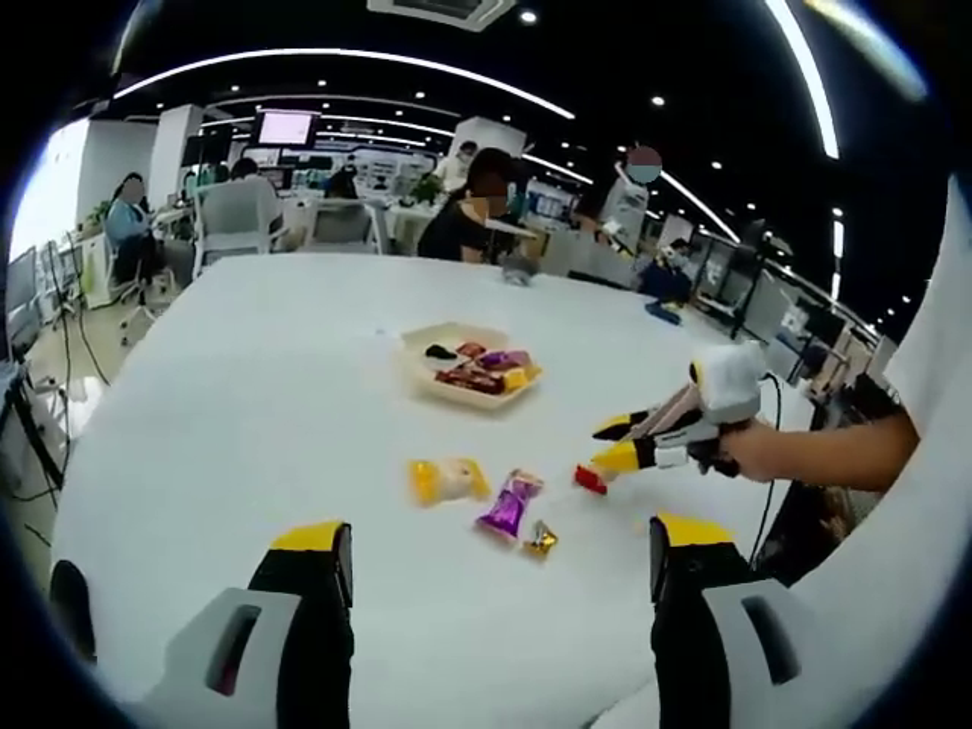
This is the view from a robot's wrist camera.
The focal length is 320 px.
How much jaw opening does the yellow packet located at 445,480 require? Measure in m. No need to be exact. 0.04 metres.
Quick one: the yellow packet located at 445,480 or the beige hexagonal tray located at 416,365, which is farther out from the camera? The beige hexagonal tray.
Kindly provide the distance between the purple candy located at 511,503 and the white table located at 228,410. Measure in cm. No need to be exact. 34 centimetres.
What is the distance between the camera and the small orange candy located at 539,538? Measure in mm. 262 millimetres.
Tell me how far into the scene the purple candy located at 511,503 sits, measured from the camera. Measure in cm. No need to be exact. 28 centimetres.
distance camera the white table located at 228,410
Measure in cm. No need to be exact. 28 centimetres.
